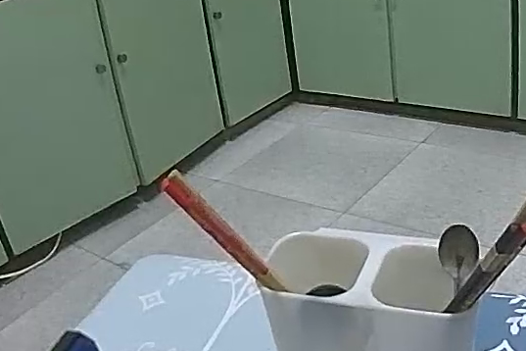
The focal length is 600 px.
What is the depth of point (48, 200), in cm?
158.2
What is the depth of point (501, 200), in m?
1.680
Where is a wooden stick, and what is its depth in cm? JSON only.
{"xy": [176, 187], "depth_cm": 35.8}
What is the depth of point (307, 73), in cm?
245.8
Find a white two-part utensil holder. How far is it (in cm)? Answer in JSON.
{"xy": [388, 328], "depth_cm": 38.1}
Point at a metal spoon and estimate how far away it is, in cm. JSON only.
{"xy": [458, 244], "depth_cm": 40.8}
